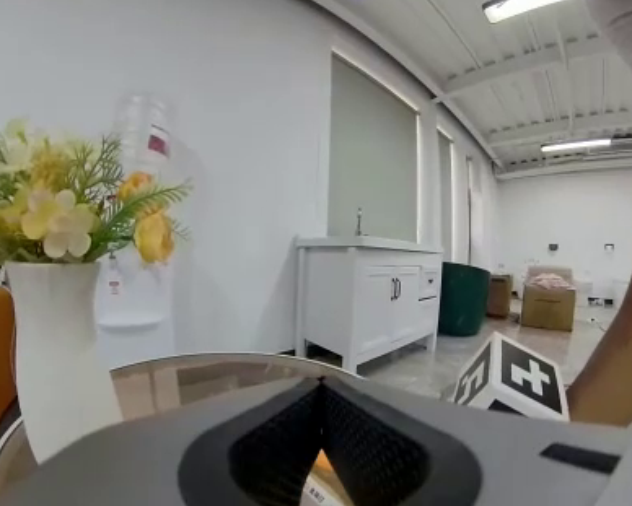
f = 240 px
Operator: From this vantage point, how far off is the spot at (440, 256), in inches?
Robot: 68.0 inches
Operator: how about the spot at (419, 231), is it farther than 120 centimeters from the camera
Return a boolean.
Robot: true
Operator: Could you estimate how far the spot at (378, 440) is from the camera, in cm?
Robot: 6.4 centimeters
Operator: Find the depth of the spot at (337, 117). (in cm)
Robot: 185.0 centimeters
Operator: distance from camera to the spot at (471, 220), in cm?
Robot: 376.6 centimeters
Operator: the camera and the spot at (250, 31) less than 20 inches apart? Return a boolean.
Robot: false
